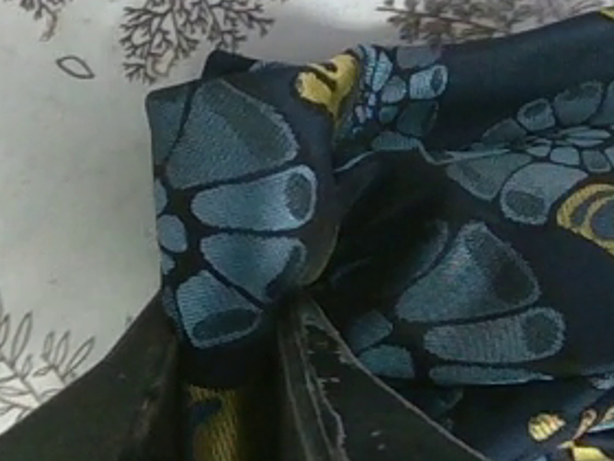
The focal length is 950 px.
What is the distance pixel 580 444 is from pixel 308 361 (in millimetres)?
50

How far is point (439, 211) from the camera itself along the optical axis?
0.139 m

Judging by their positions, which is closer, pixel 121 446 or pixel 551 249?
pixel 121 446

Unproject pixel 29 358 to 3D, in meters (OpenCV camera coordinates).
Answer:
(-0.043, 0.020, 0.145)

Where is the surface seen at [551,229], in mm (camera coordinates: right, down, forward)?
(34, 0, 135)

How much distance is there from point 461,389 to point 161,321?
4.2cm

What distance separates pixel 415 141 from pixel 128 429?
76mm

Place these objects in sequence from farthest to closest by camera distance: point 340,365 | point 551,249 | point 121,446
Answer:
point 551,249
point 340,365
point 121,446

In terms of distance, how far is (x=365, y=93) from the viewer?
0.141 m

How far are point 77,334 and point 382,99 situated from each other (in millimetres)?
60

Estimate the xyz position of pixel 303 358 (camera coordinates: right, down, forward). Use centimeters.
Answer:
(-0.1, 1.5, 11.1)

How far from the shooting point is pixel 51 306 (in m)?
0.144

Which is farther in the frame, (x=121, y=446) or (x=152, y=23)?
(x=152, y=23)

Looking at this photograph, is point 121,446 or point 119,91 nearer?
point 121,446

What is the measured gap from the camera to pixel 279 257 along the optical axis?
0.390 ft

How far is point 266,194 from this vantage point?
117mm

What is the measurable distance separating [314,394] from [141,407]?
18 mm

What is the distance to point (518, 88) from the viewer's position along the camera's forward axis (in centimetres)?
15.3

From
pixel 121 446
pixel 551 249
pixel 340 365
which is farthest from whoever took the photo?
pixel 551 249

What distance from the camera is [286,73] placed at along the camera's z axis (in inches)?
4.71

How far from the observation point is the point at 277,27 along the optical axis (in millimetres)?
146

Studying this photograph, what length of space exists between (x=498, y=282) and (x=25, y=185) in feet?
0.223

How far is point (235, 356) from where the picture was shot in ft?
0.402
